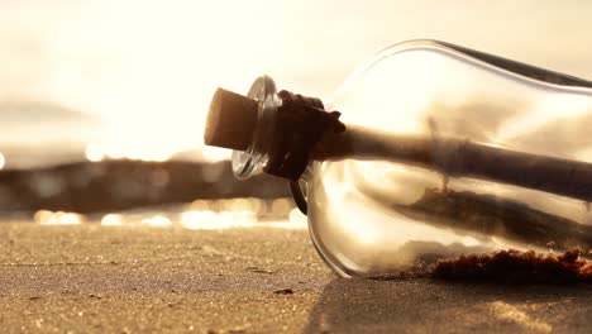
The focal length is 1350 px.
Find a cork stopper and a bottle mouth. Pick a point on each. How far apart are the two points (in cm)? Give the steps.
Cork stopper: pixel (230, 120), depth ≈ 49.1 cm
Bottle mouth: pixel (263, 124), depth ≈ 49.0 cm
Difference in the image plane ≈ 1.2 cm
Depth difference = 49.1 − 49.0 = 0.1 cm
Distance = √(difference in the image plane² + depth difference²) = √(1.2² + 0.1²) = 1.2 cm
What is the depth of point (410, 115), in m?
0.494
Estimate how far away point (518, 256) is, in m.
0.473
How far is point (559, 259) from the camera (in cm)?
47.2
